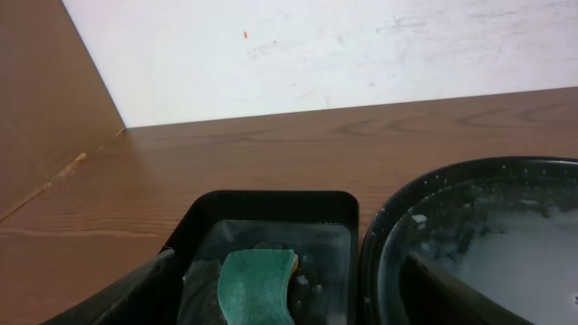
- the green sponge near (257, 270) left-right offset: 1.1in to the left
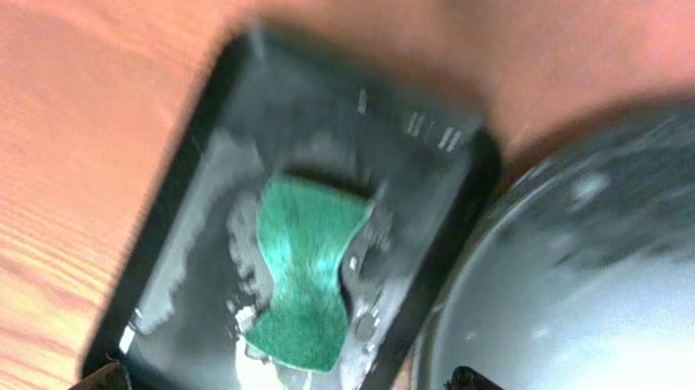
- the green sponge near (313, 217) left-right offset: 0.6in to the right
